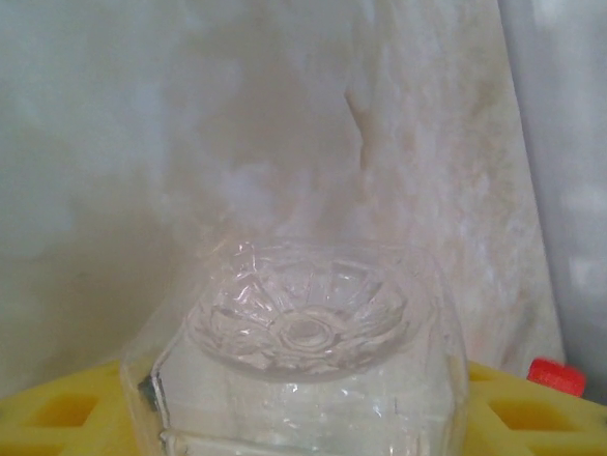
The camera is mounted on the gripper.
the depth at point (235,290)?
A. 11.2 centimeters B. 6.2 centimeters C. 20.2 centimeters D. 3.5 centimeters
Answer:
A
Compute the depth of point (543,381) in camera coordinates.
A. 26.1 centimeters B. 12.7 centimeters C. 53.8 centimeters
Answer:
A
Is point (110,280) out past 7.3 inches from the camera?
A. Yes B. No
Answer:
B
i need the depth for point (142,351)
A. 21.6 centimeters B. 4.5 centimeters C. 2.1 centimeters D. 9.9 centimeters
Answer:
D
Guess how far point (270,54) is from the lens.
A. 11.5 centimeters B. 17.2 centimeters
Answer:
A
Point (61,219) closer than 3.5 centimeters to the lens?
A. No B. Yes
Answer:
A
